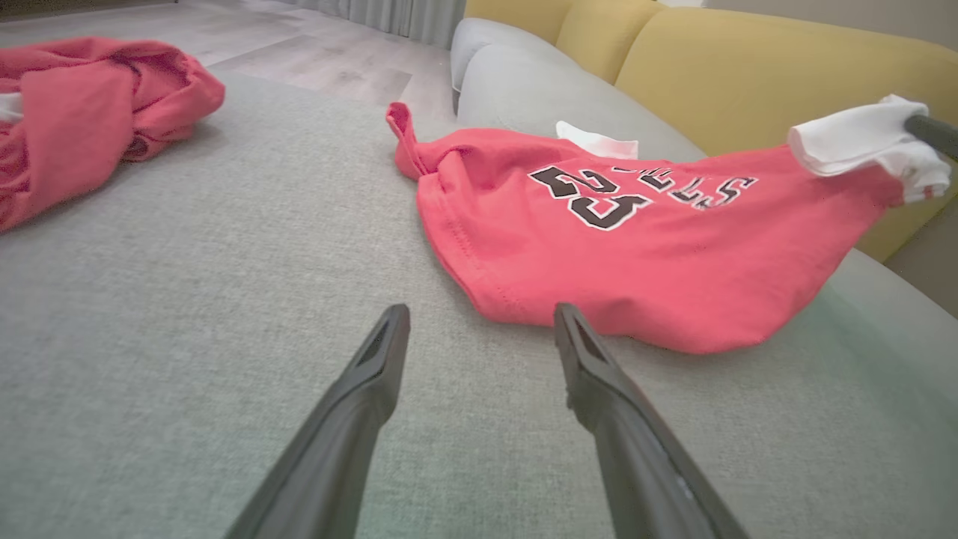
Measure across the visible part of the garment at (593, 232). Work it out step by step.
Real span: about 24.6 cm
Edge pixels: (421, 214), (841, 260)
Span in pixels = sqrt((841 - 421)^2 + (260 - 214)^2) = 423 px
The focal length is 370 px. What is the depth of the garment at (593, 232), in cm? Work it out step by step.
Distance = focal length * real span / span in pixels = 370 * 24.6 / 423 = 21.5 cm
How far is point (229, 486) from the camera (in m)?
0.113
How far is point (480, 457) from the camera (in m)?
0.138
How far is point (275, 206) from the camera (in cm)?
19.8
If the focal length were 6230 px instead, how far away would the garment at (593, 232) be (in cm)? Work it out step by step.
Distance = focal length * real span / span in pixels = 6230 * 24.6 / 423 = 362.3 cm
